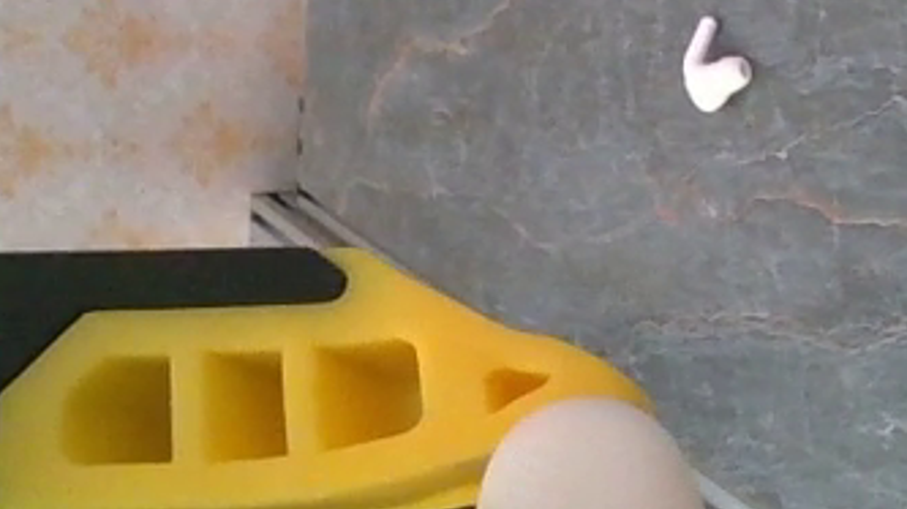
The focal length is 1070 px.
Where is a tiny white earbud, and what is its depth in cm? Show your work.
Location: (714, 77)
Edges: (689, 43), (732, 96)
Span in the image = √((732 − 689)² + (96 − 43)²) = 68 px
Physical span ≈ 2.4 cm
Distance = focal length × physical span / span in the image = 1070 × 2.4 / 68 = 37.8 cm
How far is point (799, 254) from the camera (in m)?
0.350
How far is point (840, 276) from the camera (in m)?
0.337
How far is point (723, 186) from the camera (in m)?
0.377
